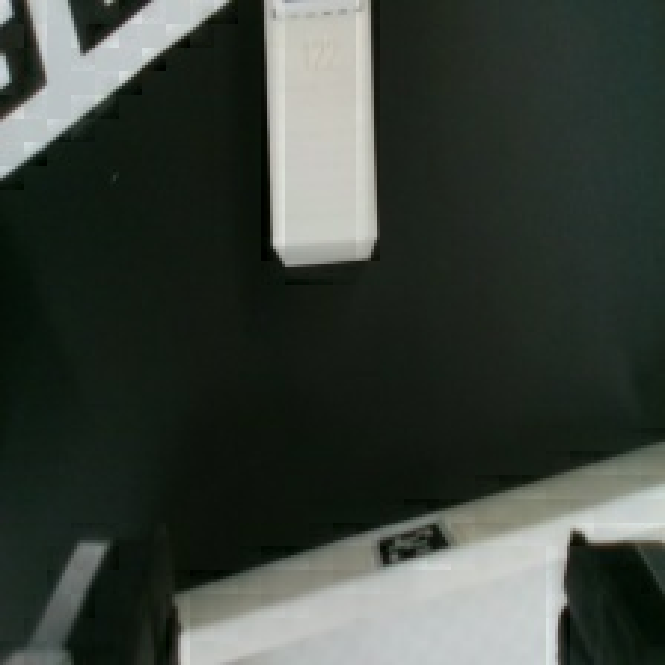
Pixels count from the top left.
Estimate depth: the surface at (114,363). It's about 0.164 metres away.
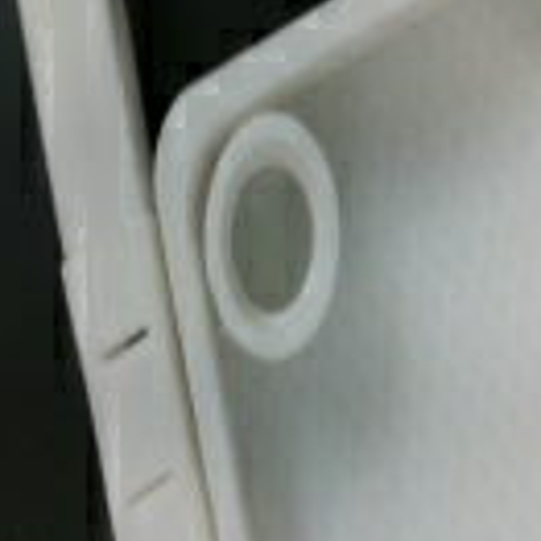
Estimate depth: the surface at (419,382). It's about 0.187 metres away.
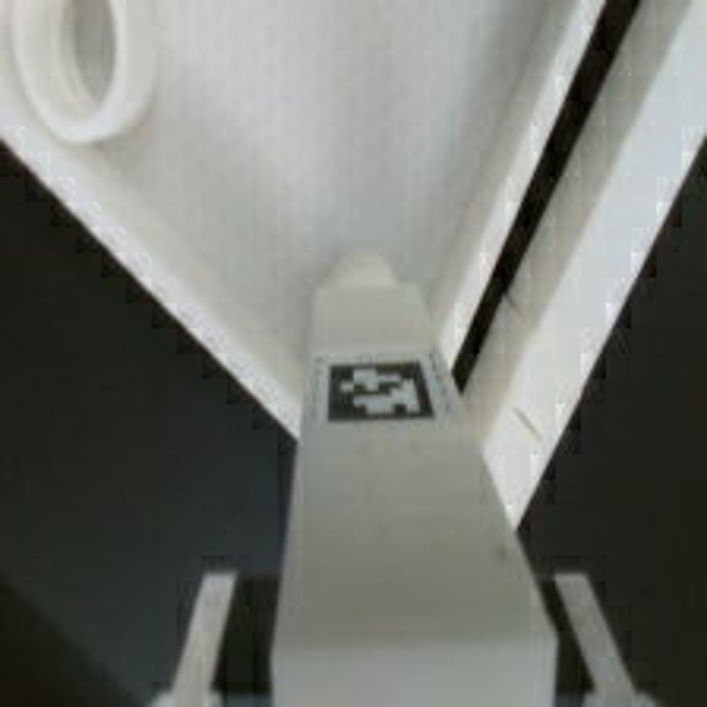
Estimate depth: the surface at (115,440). It's about 0.195 metres away.
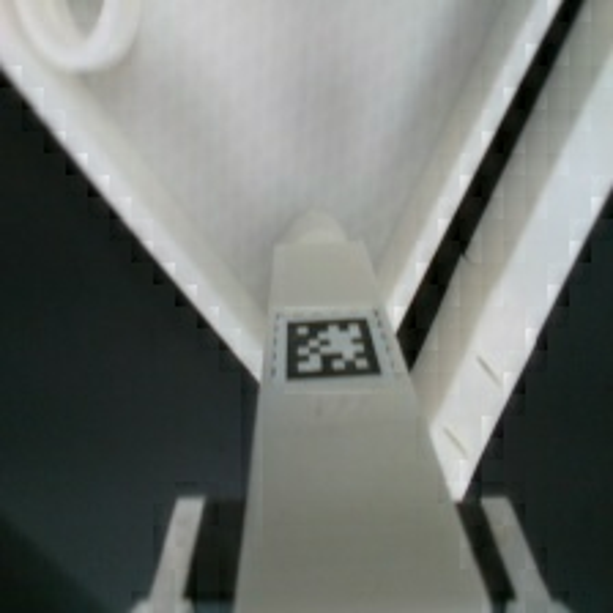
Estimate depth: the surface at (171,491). It's about 0.192 metres away.
